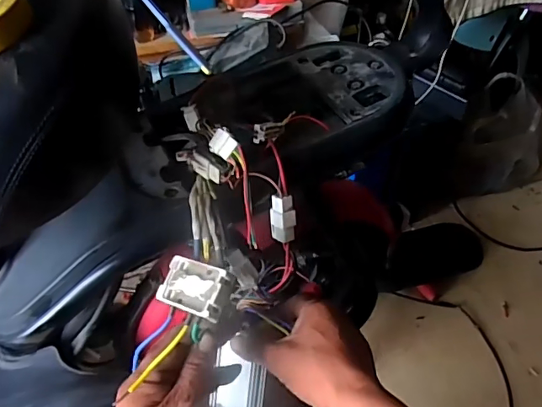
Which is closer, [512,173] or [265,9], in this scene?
[265,9]

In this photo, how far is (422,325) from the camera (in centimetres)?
95.8

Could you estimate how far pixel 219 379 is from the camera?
1.429ft

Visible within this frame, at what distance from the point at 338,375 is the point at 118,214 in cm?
22.4

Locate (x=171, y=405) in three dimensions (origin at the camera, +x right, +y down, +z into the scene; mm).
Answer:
(-72, 146, 354)

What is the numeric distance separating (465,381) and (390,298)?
19.8cm

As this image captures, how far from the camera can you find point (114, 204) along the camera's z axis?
0.411 metres

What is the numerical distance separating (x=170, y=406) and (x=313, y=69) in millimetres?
355

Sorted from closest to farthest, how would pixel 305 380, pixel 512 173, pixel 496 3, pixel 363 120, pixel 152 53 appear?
pixel 305 380 < pixel 363 120 < pixel 496 3 < pixel 152 53 < pixel 512 173

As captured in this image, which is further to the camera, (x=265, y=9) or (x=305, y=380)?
(x=265, y=9)

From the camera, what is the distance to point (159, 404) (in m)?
0.357

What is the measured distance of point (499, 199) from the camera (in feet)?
3.797

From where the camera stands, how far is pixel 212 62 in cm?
91.3

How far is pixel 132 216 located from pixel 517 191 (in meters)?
1.049

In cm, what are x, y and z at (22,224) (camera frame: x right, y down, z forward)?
(-15.2, 1.3, 29.8)

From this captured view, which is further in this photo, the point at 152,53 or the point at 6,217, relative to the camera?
the point at 152,53

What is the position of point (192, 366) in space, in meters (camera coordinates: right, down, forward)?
(-0.063, 0.129, 0.389)

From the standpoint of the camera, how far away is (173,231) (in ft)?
1.412

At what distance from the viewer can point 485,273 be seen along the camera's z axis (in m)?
1.007

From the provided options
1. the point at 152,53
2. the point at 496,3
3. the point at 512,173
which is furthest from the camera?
the point at 512,173

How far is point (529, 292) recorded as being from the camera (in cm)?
96.8

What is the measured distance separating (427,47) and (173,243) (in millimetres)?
335

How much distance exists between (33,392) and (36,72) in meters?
0.382
